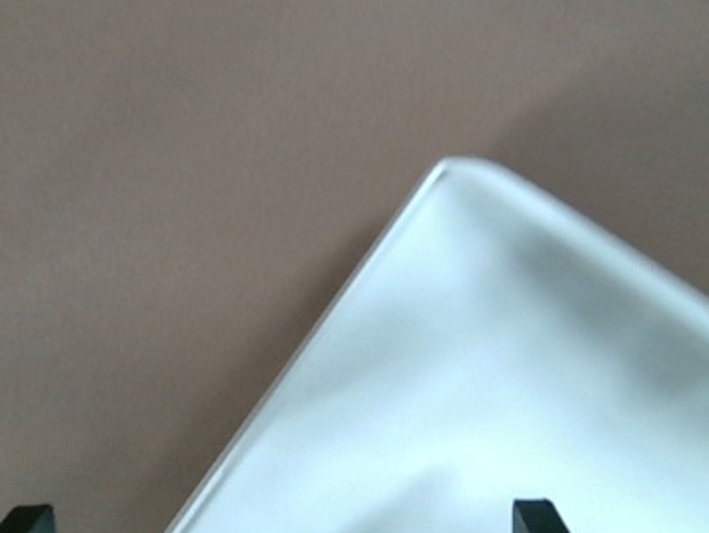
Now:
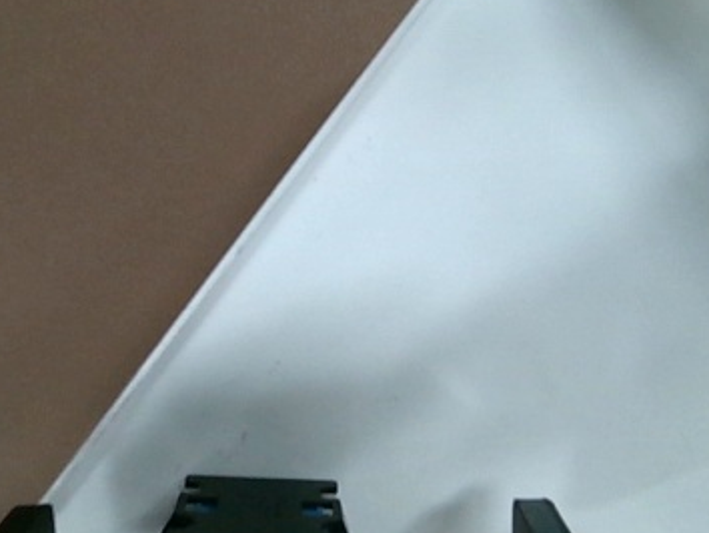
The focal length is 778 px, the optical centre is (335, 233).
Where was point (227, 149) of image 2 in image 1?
[223, 316]
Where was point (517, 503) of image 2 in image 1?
on the gripper
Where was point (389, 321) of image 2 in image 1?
[349, 508]
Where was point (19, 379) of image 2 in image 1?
[55, 511]
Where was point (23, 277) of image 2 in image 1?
[55, 427]
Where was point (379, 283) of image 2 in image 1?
[339, 480]
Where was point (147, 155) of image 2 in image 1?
[156, 323]
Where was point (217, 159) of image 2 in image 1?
[215, 324]
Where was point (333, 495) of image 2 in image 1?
out of view
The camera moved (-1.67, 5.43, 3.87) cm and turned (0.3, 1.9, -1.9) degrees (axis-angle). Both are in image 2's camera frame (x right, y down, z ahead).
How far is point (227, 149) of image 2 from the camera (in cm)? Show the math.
Same point in image 1: (223, 316)
Lens distortion: small
Corrected for the turn = (223, 316) rotated by (-0.3, -1.9, 1.9) degrees = (194, 316)
Disparity in y = 316 − 149 = 167 px
Pixels from centre = 316 − 233 = 83 px
Depth = (focal length × move down − pixels from centre × move ahead) / disparity = (778 × 5.43 − 83 × 3.87) / 167 = (4224.54 − 321.21) / 167 = 3903.33 / 167 = 23.4 cm
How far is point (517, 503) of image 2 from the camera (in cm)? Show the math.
Same point in image 1: it moves with the camera, so can't triangulate
Depth ≈ 14.4 cm
